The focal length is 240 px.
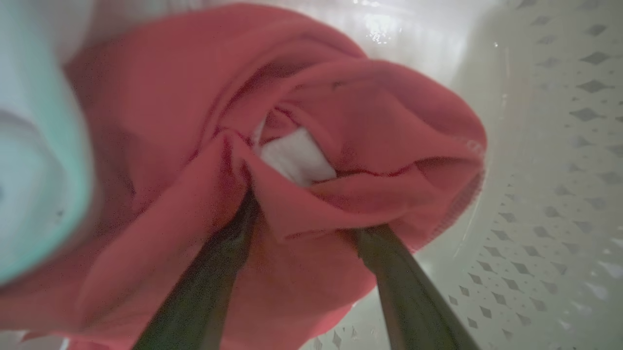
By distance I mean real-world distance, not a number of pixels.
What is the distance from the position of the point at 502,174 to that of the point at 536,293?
60 mm

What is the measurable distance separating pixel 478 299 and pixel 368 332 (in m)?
0.071

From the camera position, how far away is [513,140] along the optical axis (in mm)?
114

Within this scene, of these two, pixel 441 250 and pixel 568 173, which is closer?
pixel 568 173

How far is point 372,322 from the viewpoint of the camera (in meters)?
0.157

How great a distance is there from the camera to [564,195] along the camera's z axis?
99 mm

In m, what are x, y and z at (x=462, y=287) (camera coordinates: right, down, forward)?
(0.093, 0.073, 0.143)

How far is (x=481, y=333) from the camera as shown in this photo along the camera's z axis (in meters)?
0.129

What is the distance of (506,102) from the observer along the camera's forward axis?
0.108 meters

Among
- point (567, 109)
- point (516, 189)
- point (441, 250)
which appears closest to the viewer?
point (567, 109)

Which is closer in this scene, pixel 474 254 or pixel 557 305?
pixel 557 305

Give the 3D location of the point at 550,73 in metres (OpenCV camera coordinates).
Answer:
(0.092, -0.037, 0.086)

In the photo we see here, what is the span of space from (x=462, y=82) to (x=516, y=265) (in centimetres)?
9.8

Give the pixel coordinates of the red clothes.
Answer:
(370, 121)

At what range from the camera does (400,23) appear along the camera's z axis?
9.5 cm

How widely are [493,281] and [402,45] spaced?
135mm

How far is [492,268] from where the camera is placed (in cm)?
13.0

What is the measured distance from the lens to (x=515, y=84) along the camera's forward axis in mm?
100
